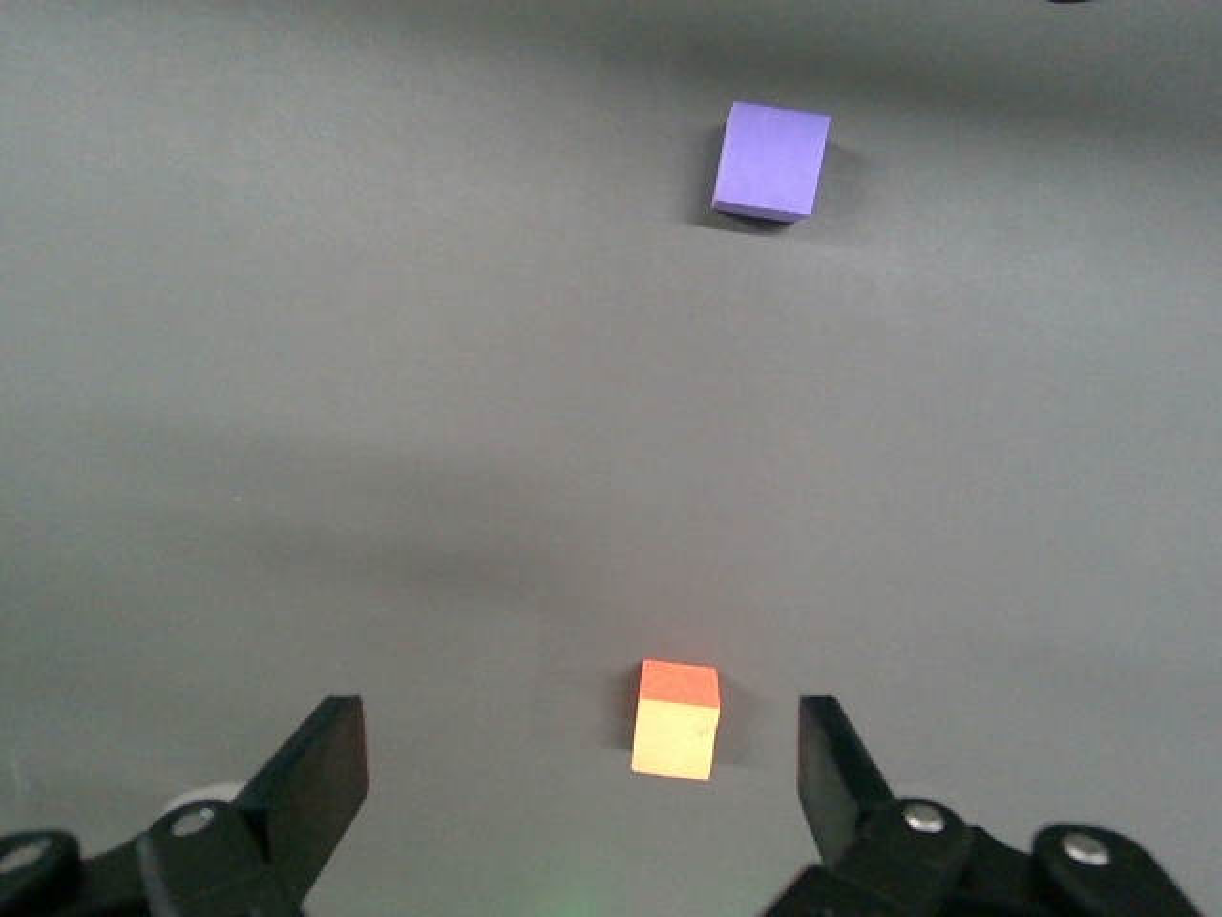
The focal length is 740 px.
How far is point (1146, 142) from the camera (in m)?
0.493
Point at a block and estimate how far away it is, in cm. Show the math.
Pixel: (774, 148)
Edge pixels: (723, 154), (820, 172)
Span in pixels = √((820 - 723)² + (172 - 154)²) = 99 px
Actual span ≈ 6.2 cm
Distance = focal length · actual span / span in pixels = 740 · 6.2 / 99 = 46.3 cm
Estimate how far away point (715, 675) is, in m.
0.594
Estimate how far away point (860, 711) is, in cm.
60.1
